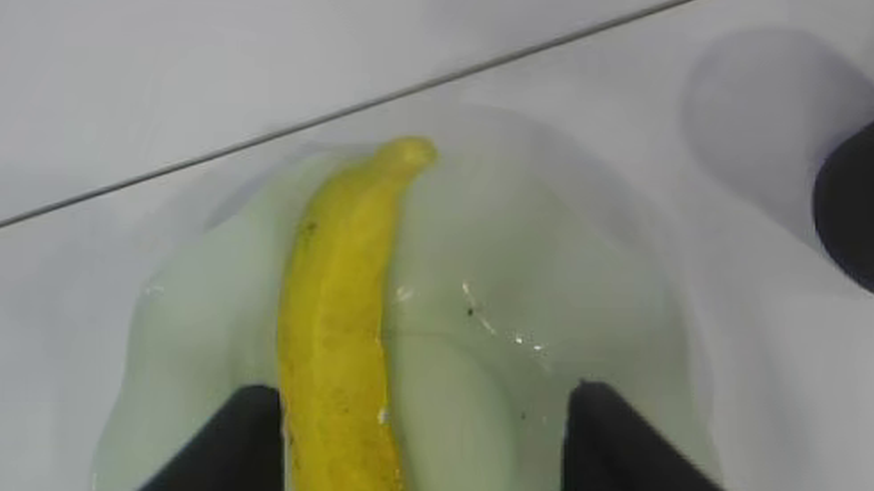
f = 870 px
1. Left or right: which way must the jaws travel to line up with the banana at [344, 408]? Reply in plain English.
left
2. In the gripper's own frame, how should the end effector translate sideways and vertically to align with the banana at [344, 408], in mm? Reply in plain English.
Go 26 mm to the left and 109 mm down.
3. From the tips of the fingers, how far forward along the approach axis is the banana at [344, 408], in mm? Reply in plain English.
Around 175 mm to go.
